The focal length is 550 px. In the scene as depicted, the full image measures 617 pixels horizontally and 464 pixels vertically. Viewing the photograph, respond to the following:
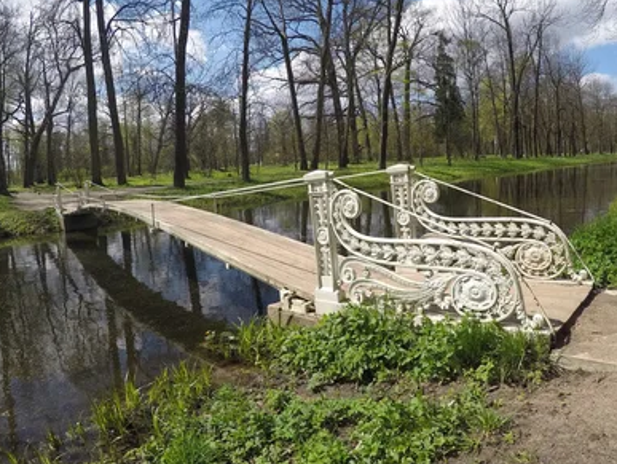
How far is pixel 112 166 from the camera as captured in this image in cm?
5722

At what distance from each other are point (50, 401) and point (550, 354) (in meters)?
4.27

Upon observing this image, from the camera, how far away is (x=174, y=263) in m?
11.6

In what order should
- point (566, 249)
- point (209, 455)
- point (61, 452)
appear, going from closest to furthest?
point (209, 455) < point (61, 452) < point (566, 249)

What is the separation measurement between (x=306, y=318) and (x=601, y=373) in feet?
8.87

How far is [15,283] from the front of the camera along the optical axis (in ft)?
33.5

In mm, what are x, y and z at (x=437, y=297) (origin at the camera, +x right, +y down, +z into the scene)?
(1043, 522, 4565)

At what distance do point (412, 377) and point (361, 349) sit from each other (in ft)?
1.76

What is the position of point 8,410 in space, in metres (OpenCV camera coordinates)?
(-2.66, 1.58, 4.98)

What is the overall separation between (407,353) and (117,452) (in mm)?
2193

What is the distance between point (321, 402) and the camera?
3.81 meters

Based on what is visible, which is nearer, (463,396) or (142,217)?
(463,396)

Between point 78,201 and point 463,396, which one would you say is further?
point 78,201

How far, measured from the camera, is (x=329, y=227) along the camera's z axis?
5.16 metres

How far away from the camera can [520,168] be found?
40.4 m

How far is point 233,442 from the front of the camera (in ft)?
11.3

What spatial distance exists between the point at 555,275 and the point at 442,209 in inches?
482

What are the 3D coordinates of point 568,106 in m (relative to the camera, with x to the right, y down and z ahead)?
(31.20, -15.20, 66.51)

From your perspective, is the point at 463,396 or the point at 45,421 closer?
the point at 463,396

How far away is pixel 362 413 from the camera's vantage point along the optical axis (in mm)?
3538

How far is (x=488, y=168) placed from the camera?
38132 millimetres

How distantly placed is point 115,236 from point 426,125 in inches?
1861

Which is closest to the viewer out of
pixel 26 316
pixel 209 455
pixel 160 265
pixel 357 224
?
pixel 209 455
